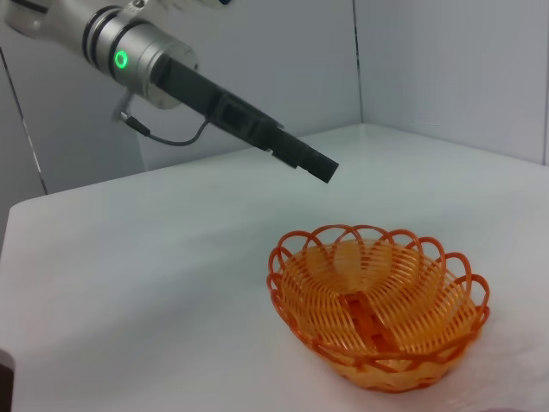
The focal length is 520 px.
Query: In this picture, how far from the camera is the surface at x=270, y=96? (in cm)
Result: 88.2 centimeters.
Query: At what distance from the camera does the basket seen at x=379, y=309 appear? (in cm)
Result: 35.9 centimeters.
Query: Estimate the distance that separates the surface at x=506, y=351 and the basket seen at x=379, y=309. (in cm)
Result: 8.2 centimeters.
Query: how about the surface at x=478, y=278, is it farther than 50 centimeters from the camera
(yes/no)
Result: No.
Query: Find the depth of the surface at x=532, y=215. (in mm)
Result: 486 millimeters.
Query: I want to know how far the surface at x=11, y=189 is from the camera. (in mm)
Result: 1008 millimeters.
